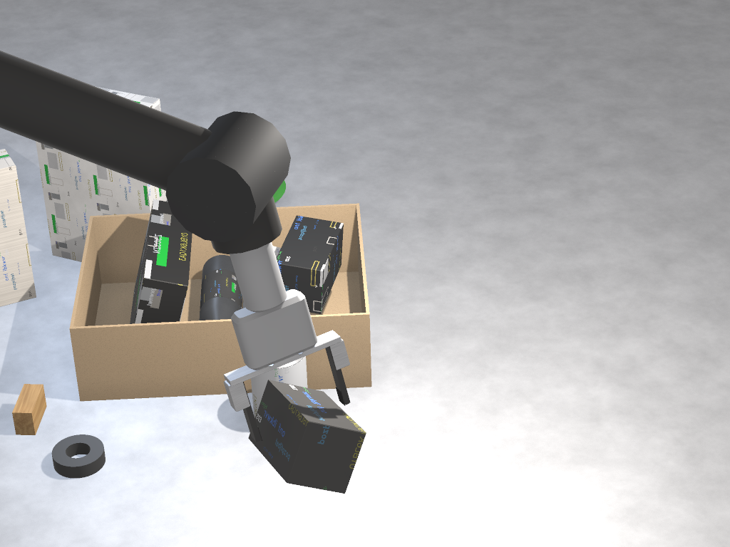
### From this vantage point, how far off is point (337, 235)?
The depth of point (337, 235) is 7.6 feet.

### So how far away from us is the box located at (307, 436) in this picture?
The image puts the box located at (307, 436) at a depth of 5.6 feet.

### Which of these two is further from the camera: the block located at (29, 409), point (33, 164)?
When the block located at (29, 409) and point (33, 164) are compared by camera distance, the farther is point (33, 164).

### Taking depth into account, what's the distance between the block located at (29, 409) and the box located at (307, 436)?
The distance of the block located at (29, 409) from the box located at (307, 436) is about 2.0 feet.

### Taking depth into account, what's the distance between point (714, 259) and point (378, 249)?
The distance from point (714, 259) to point (378, 249) is 1.7 feet.

### How far does the camera sit from point (353, 305)?
Point (353, 305) is at a depth of 8.0 feet.

